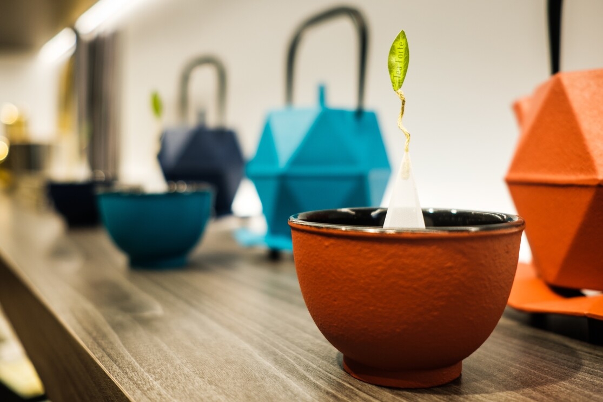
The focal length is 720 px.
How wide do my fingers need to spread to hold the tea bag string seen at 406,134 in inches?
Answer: 0.1 inches
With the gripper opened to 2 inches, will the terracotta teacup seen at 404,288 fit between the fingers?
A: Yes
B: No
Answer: B
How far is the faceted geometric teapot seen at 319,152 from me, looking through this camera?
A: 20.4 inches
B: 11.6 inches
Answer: A
